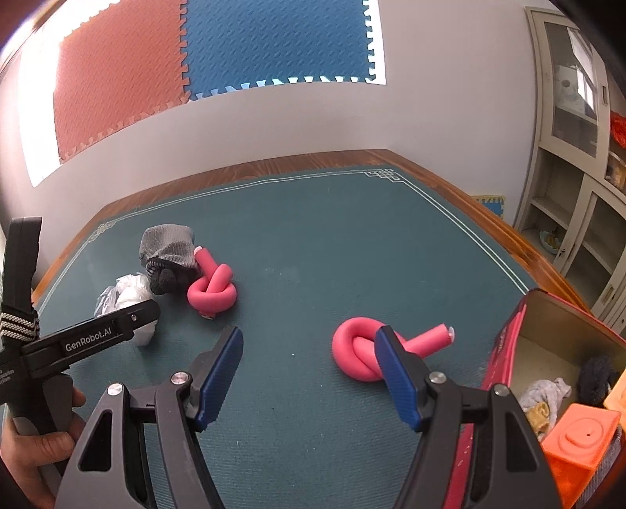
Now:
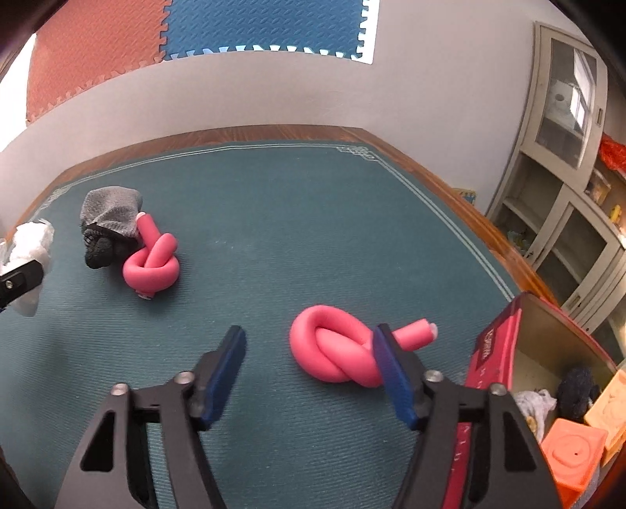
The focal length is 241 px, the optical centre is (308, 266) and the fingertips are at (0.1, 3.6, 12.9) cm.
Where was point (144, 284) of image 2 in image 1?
[207, 306]
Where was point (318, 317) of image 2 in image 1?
[354, 328]
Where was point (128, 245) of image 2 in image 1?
[188, 274]
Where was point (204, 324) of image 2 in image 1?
[260, 339]
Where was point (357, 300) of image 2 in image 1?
[387, 311]
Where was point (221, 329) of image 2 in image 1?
[275, 342]
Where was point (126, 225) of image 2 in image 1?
[186, 258]
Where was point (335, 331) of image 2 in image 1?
[369, 338]
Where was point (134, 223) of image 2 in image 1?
[192, 256]
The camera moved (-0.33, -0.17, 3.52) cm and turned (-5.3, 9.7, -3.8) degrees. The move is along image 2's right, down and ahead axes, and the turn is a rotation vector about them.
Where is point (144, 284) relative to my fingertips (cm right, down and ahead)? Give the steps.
In image 1: (207, 306)
Lens distortion: too large to triangulate
Depth by eye ≈ 14.2 cm
Right of the camera ≈ -11.7 cm
Down from the camera ≈ 1.3 cm
From the fingertips = (right, down, depth) - fingertips = (-11.7, 1.3, 14.2) - (0.1, 3.6, 12.9) = (-11.8, -2.3, 1.3) cm
Would closing now pinch that exact spot? no
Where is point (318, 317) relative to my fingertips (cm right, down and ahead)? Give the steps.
In image 1: (354, 328)
Lens distortion: too large to triangulate
Depth by eye ≈ 13.6 cm
Right of the camera = (x - centre x) · depth / focal length = (318 - 308) · 13.6 / 241 = 0.6 cm
Down from the camera = (y - centre y) · depth / focal length = (317 - 266) · 13.6 / 241 = 2.9 cm
From the fingertips = (right, down, depth) - fingertips = (0.6, 2.9, 13.6) - (0.1, 3.6, 12.9) = (0.5, -0.7, 0.7) cm
Would closing now pinch that exact spot? maybe
